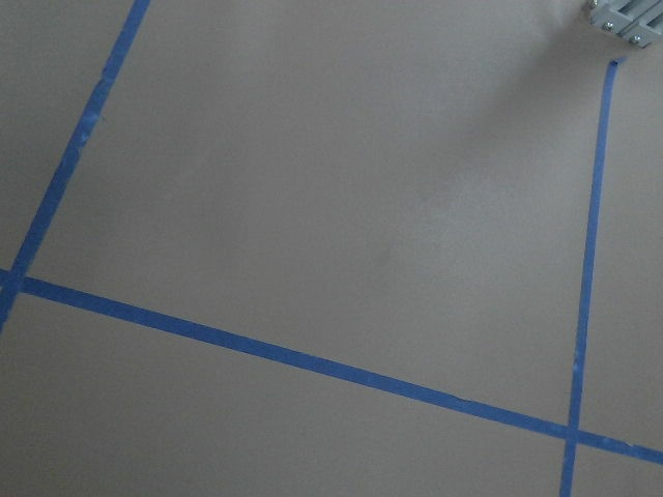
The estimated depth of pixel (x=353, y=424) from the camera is 32.0 centimetres.
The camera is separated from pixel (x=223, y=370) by 30.7 centimetres.
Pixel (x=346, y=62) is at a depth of 37.7 centimetres.
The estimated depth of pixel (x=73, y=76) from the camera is 32.2 centimetres.
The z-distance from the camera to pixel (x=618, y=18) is 44.1 centimetres.
